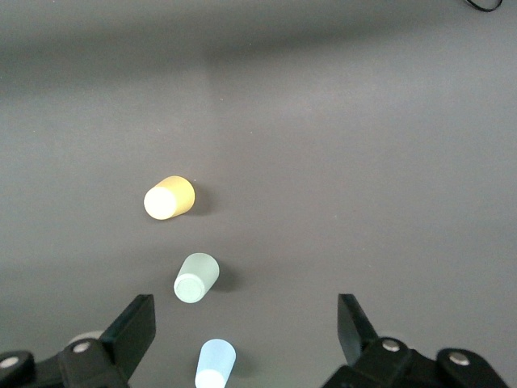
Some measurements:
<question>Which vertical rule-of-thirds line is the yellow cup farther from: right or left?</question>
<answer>right</answer>
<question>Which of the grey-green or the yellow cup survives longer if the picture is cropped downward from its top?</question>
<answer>the grey-green</answer>
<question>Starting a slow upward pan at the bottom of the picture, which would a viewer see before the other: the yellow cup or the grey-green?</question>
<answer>the grey-green</answer>
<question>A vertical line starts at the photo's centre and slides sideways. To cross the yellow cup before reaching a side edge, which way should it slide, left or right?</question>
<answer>left</answer>
